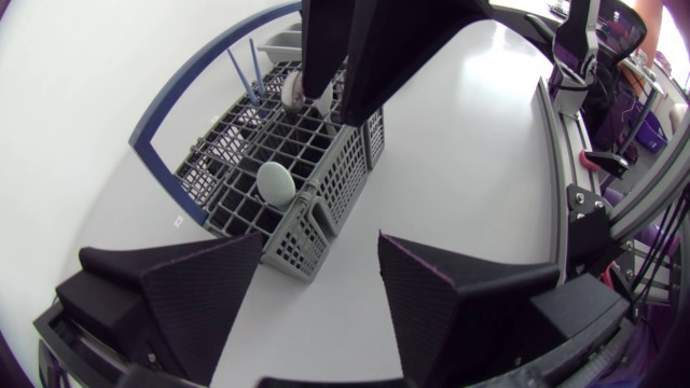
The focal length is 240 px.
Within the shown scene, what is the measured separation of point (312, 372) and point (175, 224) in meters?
0.294

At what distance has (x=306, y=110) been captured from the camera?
223 mm

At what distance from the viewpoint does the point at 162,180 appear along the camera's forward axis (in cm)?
12.9

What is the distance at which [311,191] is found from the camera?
0.173 m

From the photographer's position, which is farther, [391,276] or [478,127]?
[478,127]

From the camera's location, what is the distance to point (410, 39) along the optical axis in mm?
79

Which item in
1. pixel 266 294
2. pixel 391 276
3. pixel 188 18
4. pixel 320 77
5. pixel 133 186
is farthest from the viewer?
pixel 188 18

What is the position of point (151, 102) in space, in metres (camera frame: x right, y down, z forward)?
(-0.115, -0.046, 0.117)

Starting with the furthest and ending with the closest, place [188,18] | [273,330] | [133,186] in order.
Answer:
[188,18] > [133,186] > [273,330]

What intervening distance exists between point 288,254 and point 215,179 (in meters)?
0.090

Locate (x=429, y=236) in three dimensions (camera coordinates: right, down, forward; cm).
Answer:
(10.6, 6.8, 25.3)

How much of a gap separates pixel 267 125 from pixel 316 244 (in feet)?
0.398

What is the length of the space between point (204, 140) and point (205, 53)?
0.121 metres

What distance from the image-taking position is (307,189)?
6.88 inches

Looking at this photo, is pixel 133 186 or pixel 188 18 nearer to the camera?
pixel 133 186

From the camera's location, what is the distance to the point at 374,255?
0.833 feet

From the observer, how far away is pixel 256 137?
0.211m

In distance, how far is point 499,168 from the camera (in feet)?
0.923

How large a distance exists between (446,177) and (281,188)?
222 mm

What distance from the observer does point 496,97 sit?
1.178 feet

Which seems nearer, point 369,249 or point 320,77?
point 320,77

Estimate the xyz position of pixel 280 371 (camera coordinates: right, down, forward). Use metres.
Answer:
(-0.057, 0.206, 0.192)

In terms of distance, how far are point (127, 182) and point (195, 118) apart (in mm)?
230
